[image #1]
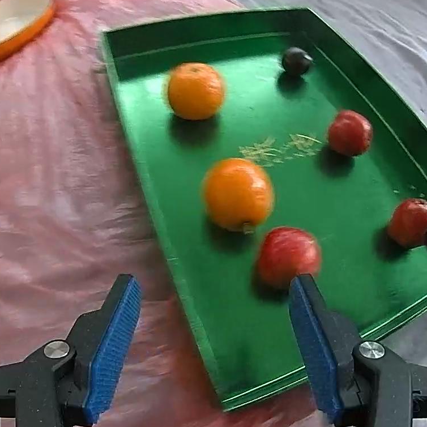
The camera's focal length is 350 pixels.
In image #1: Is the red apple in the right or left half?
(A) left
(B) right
(B) right
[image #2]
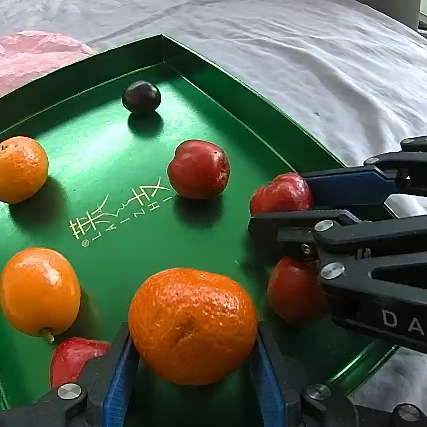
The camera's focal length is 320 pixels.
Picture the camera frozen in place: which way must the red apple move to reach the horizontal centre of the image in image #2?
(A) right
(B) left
(B) left
